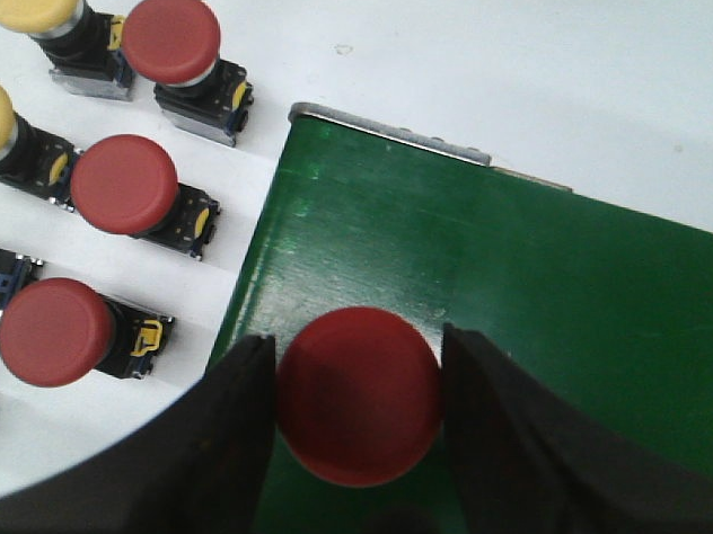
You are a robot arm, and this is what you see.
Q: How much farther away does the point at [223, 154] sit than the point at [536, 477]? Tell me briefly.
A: That's about 20.3 cm.
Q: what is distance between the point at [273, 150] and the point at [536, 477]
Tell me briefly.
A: 23.2 cm or so.
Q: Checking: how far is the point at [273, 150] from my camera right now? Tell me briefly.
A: Close to 28.1 cm.
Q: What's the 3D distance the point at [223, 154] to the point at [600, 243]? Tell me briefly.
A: Just about 18.1 cm.
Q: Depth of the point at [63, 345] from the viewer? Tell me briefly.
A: The depth is 19.3 cm.
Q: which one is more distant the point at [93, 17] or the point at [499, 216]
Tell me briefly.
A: The point at [93, 17] is more distant.
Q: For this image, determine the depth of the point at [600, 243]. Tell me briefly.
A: The point at [600, 243] sits about 20.5 cm away.
